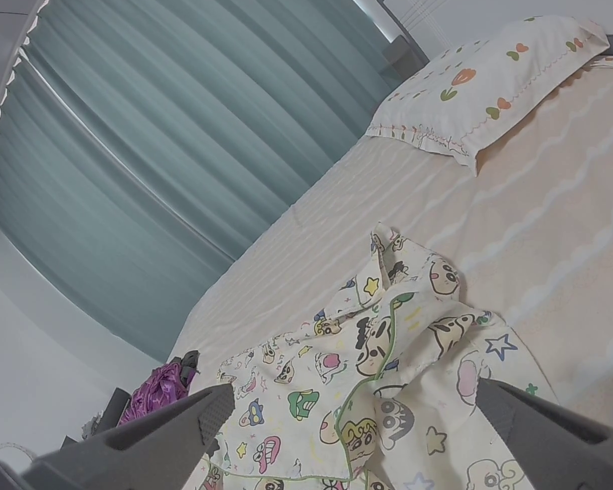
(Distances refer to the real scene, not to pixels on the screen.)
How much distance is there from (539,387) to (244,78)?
1655 millimetres

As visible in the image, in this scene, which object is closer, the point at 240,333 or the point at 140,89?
the point at 240,333

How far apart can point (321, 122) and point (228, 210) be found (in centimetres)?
79.0

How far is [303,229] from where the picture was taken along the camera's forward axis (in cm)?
83.2

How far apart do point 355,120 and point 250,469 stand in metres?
1.58

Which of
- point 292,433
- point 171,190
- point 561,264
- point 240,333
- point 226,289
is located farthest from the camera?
point 171,190

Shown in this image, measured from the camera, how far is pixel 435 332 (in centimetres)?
17.8

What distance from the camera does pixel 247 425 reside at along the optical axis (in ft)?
1.11

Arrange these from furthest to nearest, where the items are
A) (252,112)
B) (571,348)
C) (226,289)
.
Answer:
(252,112)
(226,289)
(571,348)

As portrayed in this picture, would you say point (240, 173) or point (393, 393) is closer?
point (393, 393)

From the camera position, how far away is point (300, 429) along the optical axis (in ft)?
0.84

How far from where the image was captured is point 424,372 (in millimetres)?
175

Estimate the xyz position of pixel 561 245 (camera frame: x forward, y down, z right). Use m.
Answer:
(0.158, -0.003, 0.217)

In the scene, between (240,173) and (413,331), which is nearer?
(413,331)

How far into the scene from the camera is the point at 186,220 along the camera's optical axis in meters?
1.70

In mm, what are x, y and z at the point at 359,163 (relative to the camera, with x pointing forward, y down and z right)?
(847, -278, 176)

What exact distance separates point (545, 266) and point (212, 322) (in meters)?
1.02

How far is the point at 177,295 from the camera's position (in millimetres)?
2016

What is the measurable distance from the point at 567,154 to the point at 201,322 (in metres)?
1.31

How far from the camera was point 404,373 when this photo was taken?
0.17 meters

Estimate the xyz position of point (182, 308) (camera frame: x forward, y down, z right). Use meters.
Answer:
(2.080, 0.515, -1.056)

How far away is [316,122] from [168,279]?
1.57 m

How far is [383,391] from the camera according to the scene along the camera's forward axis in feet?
0.57
